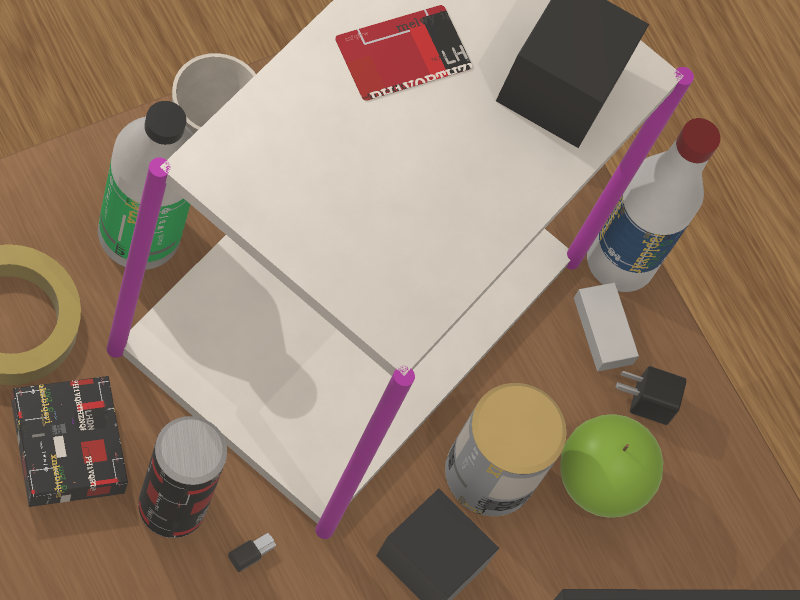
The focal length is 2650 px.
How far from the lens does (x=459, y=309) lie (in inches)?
70.93

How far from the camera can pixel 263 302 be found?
83.62 inches

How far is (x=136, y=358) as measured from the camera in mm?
2085

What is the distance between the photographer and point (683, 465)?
2153 millimetres

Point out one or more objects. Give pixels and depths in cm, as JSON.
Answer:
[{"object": "card", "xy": [403, 52], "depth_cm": 187.1}, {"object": "bottle", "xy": [130, 182], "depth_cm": 200.1}]

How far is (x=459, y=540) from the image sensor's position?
6.689 feet

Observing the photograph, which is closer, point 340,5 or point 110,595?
point 340,5

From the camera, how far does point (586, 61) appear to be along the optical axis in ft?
5.954

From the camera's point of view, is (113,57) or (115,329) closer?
(115,329)

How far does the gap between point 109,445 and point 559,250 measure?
1.368 feet

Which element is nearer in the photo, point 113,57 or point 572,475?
point 572,475

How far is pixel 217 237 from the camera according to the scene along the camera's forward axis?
7.069 feet

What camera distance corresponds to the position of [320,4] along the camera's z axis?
120.75 inches

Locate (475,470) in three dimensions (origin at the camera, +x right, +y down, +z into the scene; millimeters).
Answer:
(58, 131, 2037)

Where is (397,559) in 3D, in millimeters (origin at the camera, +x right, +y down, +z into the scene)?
(-2, 200, 2044)

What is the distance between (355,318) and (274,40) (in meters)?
1.295

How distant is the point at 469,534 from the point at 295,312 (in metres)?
0.234

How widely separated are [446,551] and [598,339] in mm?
241
